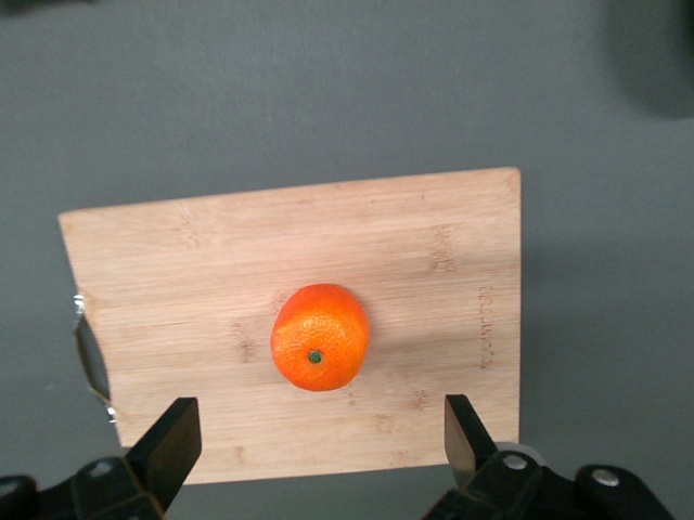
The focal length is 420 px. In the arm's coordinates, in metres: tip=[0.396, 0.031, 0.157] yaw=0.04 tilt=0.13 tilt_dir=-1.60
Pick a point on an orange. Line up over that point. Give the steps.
Orange: pixel (319, 340)
Where the gripper would land: (335, 325)
Gap right in the image ≈ -0.010 m
Gap up in the image ≈ -0.009 m
Image right, in the arm's axes = (cos(yaw), sin(yaw)) = (cos(0.04), sin(0.04)) = (0.999, 0.040)
Image up, in the arm's axes = (-sin(yaw), cos(yaw)) = (-0.040, 0.999)
Move = gap right × image right + gap up × image up = -0.010 × (0.999, 0.040) + (-0.009) × (-0.040, 0.999) = (-0.010, -0.009) m
New position = tip + move = (0.396, 0.031) + (-0.010, -0.009) = (0.386, 0.022) m
Length of the move = √((-0.010)² + (-0.009)²) = 0.013 m
Lined up already (within 0.02 m)? 0.013 < 0.02, so yes
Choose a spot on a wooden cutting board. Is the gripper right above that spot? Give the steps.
Wooden cutting board: pixel (184, 281)
Where the gripper would land: (335, 325)
Gap right in the image ≈ -0.114 m
Gap up in the image ≈ 0.018 m
Image right, in the arm's axes = (cos(yaw), sin(yaw)) = (cos(0.04), sin(0.04)) = (0.999, 0.040)
Image up, in the arm's axes = (-sin(yaw), cos(yaw)) = (-0.040, 0.999)
Move = gap right × image right + gap up × image up = -0.114 × (0.999, 0.040) + 0.018 × (-0.040, 0.999) = (-0.115, 0.013) m
New position = tip + move = (0.396, 0.031) + (-0.115, 0.013) = (0.281, 0.044) m
Length of the move = √((-0.115)² + 0.013²) = 0.116 m
Lined up (within 0.02 m)? 0.116 ≥ 0.02, so no
